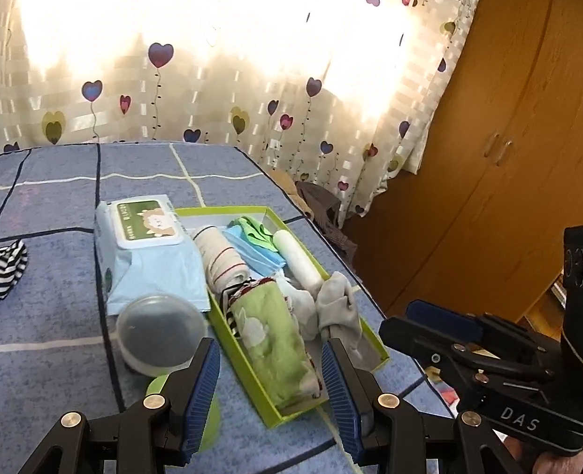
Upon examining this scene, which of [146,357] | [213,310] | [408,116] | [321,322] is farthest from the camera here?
[408,116]

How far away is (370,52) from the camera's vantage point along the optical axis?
2.514 feet

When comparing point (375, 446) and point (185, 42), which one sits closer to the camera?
point (375, 446)

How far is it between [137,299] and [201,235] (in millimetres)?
120

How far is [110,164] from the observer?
44.6 cm

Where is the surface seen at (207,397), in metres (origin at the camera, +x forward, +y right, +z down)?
(0.085, -0.028, 0.055)

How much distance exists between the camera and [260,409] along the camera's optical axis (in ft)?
0.691

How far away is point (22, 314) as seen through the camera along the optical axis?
0.182m

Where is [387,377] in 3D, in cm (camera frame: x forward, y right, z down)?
(29.9, 11.7, 16.2)

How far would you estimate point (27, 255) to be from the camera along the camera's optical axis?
0.232 m

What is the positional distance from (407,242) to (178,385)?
1084mm

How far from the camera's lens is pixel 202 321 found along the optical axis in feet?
0.682

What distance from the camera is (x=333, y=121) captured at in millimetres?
922

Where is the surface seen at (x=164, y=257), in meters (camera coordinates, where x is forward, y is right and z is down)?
(0.238, -0.111, 0.016)

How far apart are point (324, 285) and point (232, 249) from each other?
0.349 feet

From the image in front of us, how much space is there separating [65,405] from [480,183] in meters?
1.110

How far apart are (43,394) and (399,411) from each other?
0.838 ft

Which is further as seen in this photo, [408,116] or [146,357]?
[408,116]

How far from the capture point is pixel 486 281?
81.7 cm

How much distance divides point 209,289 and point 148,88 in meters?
0.572

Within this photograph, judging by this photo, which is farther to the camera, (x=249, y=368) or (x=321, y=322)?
(x=321, y=322)

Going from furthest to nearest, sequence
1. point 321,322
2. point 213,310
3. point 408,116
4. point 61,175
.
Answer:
point 408,116 → point 61,175 → point 321,322 → point 213,310

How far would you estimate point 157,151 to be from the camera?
0.543m
